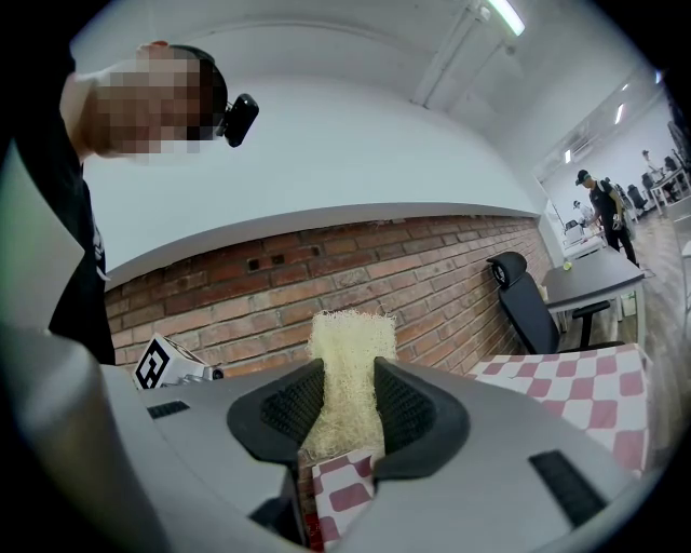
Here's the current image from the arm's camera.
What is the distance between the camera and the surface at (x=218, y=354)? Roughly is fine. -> About 36 centimetres.
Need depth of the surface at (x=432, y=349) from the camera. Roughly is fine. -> About 53 centimetres.
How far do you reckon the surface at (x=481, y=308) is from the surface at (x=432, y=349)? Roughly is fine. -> About 37 centimetres.
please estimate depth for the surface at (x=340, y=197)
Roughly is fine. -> About 43 centimetres.
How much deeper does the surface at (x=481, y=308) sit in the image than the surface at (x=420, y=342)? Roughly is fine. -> About 13 centimetres.
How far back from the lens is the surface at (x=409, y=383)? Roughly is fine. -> About 7 centimetres.
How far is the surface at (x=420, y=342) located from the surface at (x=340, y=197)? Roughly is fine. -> About 54 centimetres.
